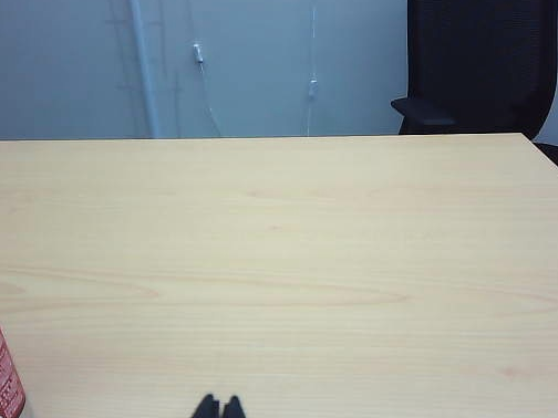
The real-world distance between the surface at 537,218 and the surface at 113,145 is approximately 539 millimeters.
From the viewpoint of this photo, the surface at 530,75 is 1473 millimeters away.
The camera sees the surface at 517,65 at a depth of 1455 millimeters.
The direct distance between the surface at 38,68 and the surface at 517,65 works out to 1626 millimeters.
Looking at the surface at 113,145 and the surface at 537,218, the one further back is the surface at 113,145.
